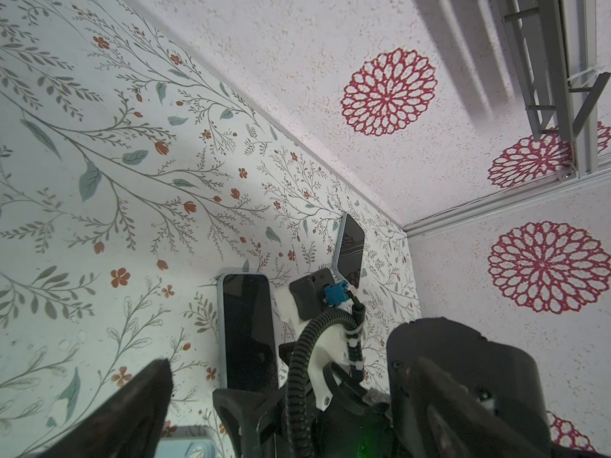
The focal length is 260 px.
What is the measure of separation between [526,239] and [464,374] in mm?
742

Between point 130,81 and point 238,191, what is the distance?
17.6 centimetres

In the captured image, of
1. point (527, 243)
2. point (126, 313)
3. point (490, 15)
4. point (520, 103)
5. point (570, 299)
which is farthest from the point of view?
point (527, 243)

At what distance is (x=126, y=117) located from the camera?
0.280 meters

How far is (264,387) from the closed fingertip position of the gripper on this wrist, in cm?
25.3

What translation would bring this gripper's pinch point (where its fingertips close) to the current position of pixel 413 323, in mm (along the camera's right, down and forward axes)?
(74, 5, 71)

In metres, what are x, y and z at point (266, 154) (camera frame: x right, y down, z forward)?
(-0.070, -0.121, 0.441)

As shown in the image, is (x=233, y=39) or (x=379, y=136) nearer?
(x=233, y=39)

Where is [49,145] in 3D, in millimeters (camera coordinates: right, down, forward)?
(-234, -72, 220)

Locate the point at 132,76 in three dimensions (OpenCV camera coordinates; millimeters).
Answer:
(-211, -175, 300)

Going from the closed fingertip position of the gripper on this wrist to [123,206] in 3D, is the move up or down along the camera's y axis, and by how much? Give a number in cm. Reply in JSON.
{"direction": "up", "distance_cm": 7.2}

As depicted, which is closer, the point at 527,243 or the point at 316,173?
the point at 316,173

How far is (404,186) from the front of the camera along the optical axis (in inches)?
28.54

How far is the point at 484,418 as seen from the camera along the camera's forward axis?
2.57 inches

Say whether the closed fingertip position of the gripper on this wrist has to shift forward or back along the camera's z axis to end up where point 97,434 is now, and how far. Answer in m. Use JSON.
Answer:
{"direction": "back", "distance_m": 0.035}

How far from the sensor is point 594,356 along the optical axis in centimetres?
55.2

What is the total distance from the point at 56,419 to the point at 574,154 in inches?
36.10

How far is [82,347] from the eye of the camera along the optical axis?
0.198 meters

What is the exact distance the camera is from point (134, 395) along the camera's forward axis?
0.072m

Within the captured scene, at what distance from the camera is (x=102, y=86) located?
0.270 m

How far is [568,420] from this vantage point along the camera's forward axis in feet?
1.789

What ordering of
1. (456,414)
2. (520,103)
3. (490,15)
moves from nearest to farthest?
(456,414) → (490,15) → (520,103)

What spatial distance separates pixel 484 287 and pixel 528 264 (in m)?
0.108

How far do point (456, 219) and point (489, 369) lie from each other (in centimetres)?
77.2

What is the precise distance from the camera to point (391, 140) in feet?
1.939

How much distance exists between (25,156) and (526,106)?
0.597m

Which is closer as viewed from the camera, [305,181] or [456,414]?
[456,414]
